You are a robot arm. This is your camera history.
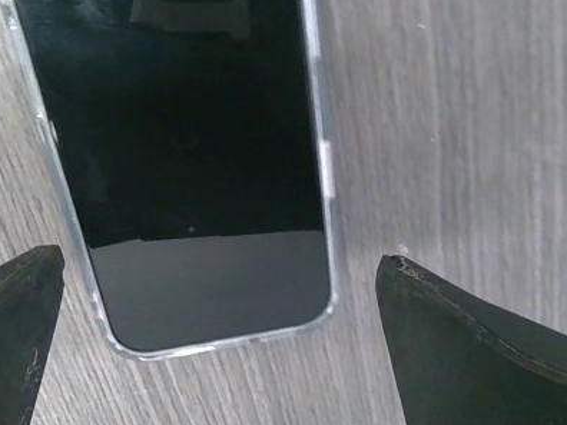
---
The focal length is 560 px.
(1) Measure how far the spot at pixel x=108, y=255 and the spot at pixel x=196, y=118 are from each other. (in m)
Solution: 0.048
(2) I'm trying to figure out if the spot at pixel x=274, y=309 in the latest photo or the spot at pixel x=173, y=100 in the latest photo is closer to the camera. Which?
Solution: spot at pixel x=173, y=100 in the latest photo
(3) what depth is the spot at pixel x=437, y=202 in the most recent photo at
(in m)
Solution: 0.180
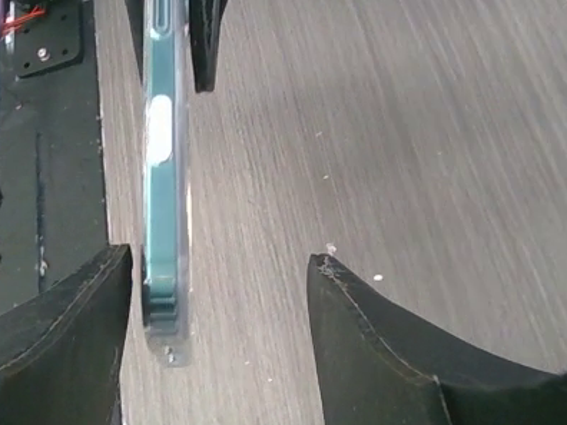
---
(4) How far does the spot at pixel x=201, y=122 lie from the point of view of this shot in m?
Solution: 0.439
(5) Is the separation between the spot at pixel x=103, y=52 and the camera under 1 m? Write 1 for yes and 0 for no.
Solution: 1
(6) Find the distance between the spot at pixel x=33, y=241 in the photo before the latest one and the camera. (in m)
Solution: 0.162
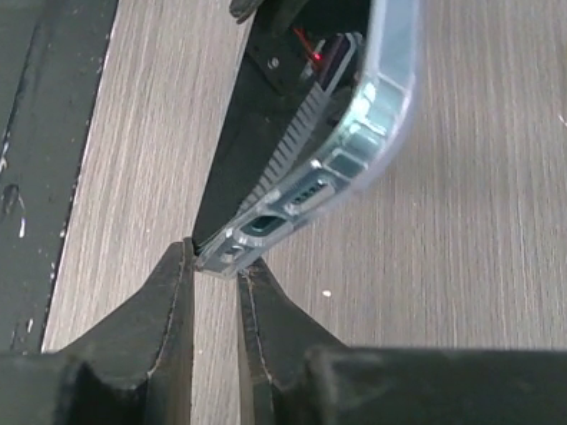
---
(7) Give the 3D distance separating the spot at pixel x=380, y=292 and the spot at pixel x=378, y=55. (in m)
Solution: 0.326
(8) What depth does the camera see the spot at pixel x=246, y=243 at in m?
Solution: 0.122
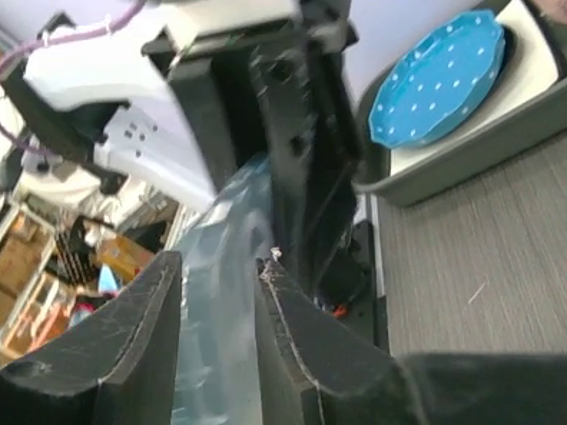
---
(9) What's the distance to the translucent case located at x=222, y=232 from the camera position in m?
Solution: 0.191
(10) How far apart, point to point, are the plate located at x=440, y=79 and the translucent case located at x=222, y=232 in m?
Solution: 0.574
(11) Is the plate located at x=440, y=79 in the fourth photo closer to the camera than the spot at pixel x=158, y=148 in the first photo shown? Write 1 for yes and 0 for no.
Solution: 0
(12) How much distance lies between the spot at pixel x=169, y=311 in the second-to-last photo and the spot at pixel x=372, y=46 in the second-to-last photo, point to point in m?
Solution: 0.057
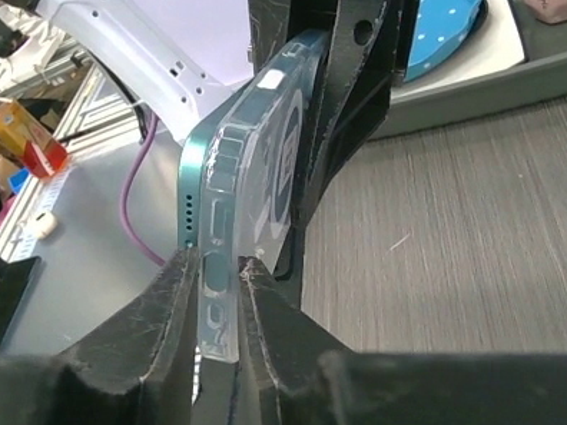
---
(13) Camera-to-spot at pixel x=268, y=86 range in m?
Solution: 0.166
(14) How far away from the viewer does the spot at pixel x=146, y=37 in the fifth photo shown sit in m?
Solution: 0.499
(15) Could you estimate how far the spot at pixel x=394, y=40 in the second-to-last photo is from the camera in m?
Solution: 0.786
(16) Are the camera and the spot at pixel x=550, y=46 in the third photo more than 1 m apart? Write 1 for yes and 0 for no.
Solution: 0
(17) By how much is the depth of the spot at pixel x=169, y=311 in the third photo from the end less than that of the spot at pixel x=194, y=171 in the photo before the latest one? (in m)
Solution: 0.470
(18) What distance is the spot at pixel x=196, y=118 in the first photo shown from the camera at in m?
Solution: 0.146
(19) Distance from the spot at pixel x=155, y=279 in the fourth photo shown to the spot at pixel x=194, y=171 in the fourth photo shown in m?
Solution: 0.460
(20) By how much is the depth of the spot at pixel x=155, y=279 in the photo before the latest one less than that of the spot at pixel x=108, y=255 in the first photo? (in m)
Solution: 0.042
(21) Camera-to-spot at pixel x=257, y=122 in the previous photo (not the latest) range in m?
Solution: 0.260
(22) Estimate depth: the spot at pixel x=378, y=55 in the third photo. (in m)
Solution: 0.093
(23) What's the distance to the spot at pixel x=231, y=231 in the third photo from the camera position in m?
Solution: 0.120
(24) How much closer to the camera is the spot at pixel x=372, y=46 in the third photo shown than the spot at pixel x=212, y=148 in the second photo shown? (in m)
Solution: 0.335
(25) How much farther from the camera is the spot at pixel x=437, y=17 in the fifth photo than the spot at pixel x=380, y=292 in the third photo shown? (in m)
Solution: 0.262
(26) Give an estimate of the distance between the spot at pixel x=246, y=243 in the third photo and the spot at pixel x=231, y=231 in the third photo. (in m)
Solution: 0.005
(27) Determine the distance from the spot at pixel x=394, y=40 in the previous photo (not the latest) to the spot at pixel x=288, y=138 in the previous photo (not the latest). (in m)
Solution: 0.604
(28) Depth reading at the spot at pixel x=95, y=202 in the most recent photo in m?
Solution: 0.856
